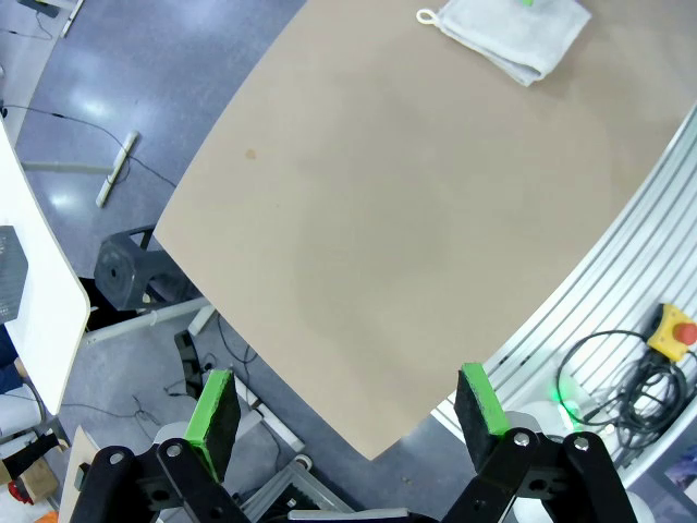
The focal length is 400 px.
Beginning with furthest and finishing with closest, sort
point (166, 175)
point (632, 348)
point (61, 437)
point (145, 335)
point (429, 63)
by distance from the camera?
point (61, 437), point (145, 335), point (166, 175), point (632, 348), point (429, 63)

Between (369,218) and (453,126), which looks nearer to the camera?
(453,126)

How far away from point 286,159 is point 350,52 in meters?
0.20

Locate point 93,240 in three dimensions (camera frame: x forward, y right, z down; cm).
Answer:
(207.5, -156.1, -18.0)

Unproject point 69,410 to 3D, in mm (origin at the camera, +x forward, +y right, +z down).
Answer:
(2470, -2232, 1126)

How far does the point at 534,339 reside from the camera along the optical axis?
0.65 meters

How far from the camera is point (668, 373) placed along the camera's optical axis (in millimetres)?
537

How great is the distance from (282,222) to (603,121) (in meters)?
0.52

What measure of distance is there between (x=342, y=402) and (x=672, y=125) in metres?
0.68

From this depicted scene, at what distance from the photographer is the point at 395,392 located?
596 millimetres

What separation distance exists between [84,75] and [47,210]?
1.00 m

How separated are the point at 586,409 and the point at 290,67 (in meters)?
0.80

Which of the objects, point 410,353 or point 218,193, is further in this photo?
point 218,193

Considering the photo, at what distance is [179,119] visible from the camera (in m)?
1.76

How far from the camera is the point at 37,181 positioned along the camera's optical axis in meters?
2.30

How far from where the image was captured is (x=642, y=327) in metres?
0.57

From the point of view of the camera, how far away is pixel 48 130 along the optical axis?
2.21m

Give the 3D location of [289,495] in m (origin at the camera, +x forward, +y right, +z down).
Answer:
(1.583, -0.266, 1.022)

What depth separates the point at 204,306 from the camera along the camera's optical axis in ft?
5.83

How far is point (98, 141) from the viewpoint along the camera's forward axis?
1992 millimetres

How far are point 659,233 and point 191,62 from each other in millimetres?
2029

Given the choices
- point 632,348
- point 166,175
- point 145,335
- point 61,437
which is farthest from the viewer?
point 61,437

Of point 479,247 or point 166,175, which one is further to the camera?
point 166,175
